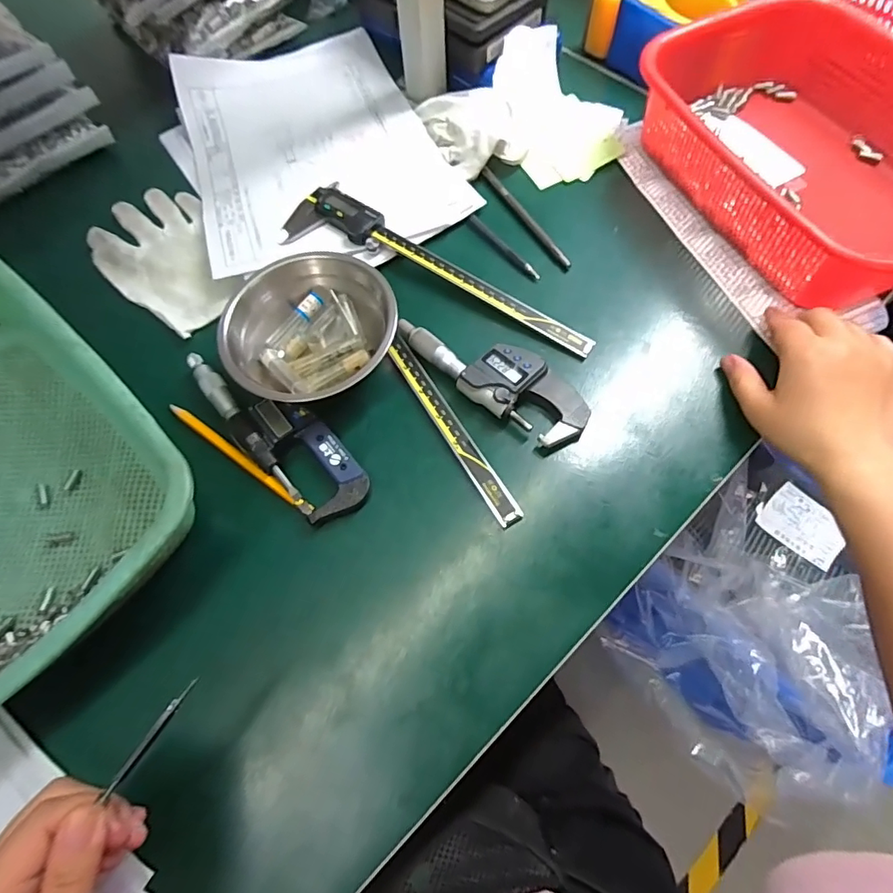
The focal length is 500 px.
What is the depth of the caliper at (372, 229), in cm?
42.9
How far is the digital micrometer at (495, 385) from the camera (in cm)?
38.4
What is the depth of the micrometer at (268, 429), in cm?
37.5
